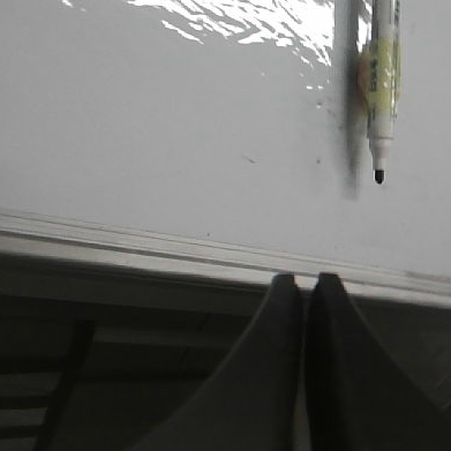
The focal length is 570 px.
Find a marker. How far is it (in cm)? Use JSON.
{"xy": [382, 95], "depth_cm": 31.4}
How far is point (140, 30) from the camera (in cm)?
27.4
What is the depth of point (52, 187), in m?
0.250
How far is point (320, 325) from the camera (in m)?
0.092
